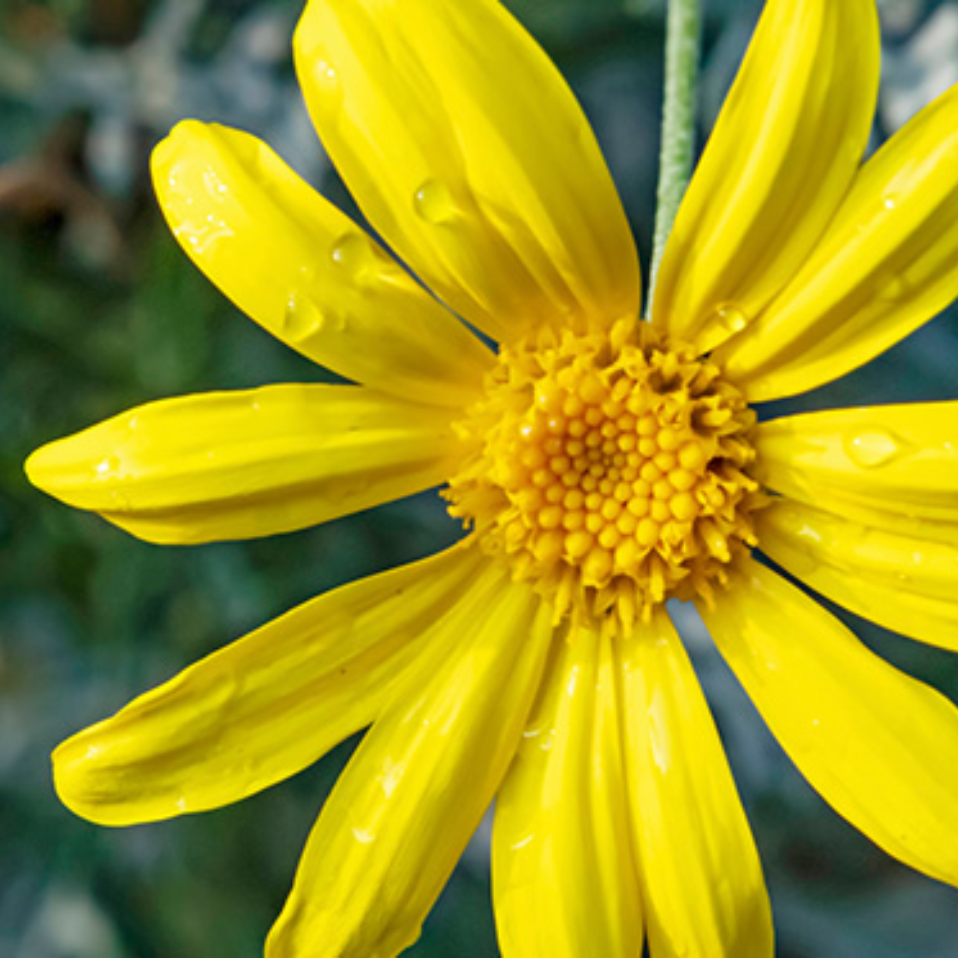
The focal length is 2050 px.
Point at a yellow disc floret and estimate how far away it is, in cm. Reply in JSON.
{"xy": [609, 471], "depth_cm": 9.2}
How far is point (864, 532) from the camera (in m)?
0.089
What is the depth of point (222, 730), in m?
0.088
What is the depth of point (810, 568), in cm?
9.1
